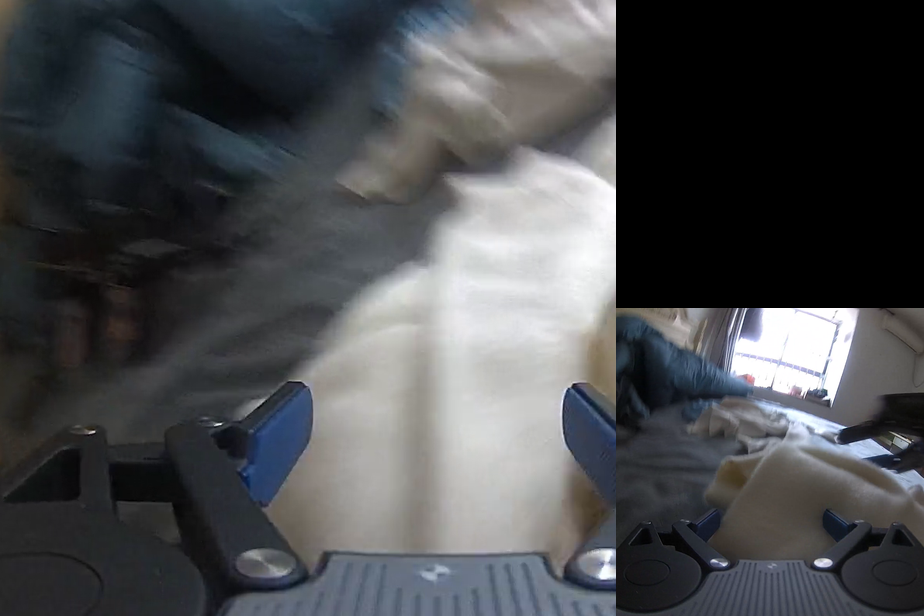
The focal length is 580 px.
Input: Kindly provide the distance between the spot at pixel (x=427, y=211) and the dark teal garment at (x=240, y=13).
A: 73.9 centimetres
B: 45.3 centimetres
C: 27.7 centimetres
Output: B
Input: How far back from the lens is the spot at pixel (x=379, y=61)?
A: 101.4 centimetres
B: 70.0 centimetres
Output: B
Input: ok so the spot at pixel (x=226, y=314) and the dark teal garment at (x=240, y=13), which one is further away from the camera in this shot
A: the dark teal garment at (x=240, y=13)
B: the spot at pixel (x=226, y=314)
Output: A
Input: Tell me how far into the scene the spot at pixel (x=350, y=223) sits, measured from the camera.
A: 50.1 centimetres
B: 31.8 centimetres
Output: A
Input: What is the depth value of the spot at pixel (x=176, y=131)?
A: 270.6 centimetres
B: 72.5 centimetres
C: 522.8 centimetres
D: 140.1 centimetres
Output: B
